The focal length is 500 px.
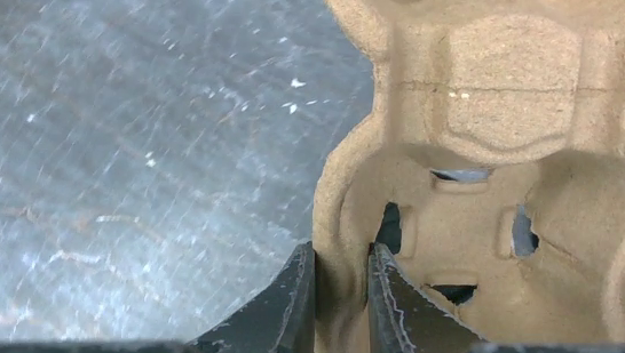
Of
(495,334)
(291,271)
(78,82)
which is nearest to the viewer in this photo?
(291,271)

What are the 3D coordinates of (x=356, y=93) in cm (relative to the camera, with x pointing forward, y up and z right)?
(45.1, 7.5, 4.1)

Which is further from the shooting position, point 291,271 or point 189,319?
point 189,319

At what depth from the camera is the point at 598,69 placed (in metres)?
0.12

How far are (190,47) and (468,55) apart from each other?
0.38m

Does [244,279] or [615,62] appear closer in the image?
[615,62]

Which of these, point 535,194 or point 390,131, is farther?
point 535,194

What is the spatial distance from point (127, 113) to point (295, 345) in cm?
40.8

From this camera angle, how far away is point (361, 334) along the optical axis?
13.8 cm

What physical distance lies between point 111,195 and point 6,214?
3.26 inches

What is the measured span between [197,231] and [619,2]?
0.35 meters

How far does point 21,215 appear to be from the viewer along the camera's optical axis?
415 mm

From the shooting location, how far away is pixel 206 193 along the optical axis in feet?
1.38

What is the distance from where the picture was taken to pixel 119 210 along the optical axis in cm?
41.7

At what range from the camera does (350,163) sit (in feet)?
0.42

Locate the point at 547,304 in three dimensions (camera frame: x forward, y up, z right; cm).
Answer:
(16.0, -4.3, 8.0)

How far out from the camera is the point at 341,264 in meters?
0.13

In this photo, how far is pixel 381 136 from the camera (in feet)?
0.42

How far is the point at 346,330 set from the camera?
137mm

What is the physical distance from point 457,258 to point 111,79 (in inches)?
14.90

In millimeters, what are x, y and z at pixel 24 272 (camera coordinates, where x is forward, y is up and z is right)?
(401, -76, -226)

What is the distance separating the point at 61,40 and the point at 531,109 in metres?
0.45

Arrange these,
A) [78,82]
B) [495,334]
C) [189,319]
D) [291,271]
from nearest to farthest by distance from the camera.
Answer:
1. [291,271]
2. [495,334]
3. [189,319]
4. [78,82]
